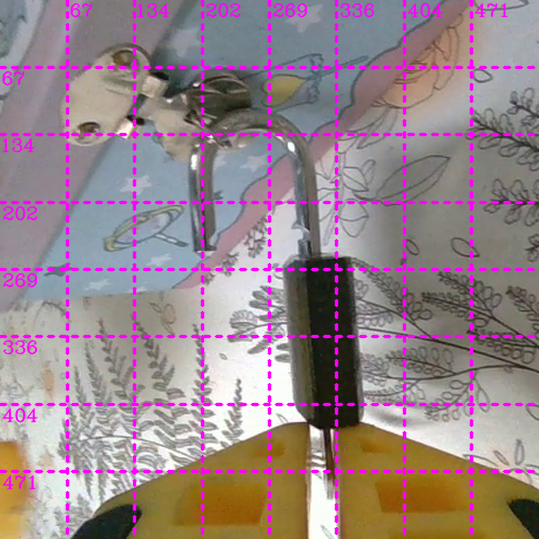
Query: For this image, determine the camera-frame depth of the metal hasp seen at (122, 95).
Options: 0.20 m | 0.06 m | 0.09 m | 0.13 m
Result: 0.09 m
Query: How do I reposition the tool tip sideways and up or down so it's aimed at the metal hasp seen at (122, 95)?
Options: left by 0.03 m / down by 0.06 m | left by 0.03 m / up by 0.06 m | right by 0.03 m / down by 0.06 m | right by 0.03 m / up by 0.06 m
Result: left by 0.03 m / up by 0.06 m
